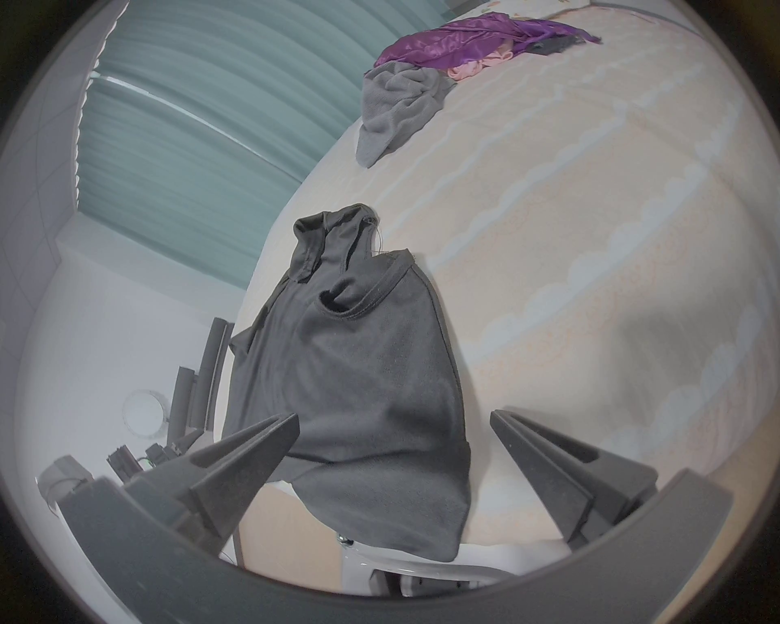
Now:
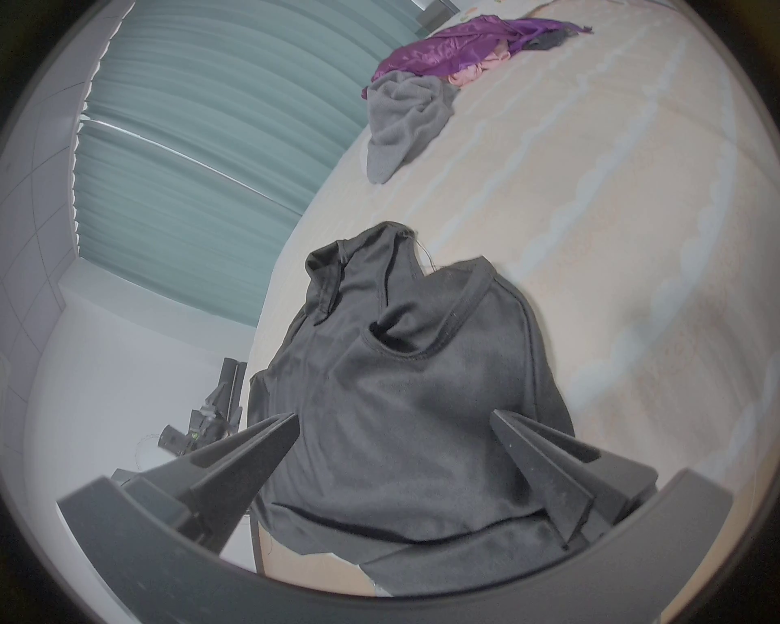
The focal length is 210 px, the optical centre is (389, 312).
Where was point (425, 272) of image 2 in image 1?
[373, 254]
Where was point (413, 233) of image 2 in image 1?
[376, 220]
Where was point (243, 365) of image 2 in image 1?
[231, 325]
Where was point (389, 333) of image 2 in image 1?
[335, 300]
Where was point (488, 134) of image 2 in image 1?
[457, 135]
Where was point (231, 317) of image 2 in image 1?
[223, 277]
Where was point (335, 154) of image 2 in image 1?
[343, 126]
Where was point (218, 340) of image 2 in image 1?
[209, 299]
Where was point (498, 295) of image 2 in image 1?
[411, 280]
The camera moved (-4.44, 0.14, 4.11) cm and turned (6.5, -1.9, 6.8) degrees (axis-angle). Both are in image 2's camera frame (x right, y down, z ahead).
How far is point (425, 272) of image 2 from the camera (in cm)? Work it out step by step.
In image 1: (373, 254)
Lens distortion: small
Without the rotation = (373, 254) rotated by (-6.5, 1.9, -6.8) degrees = (375, 281)
Parallax in x = 375 − 425 = -50 px
Pixels from centre = 375 − 389 = -14 px
Depth = (focal length × move right − pixels from centre × move ahead) ÷ parallax = (210 × (-4.44) − (-14) × 4.11) ÷ (-50) = (-932.4 − (-57.54)) ÷ (-50) = -874.86 ÷ (-50) = 17.5 cm
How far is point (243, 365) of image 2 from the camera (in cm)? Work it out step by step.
In image 1: (231, 325)
Lens distortion: too large to triangulate
Estimated depth ≈ 202.8 cm
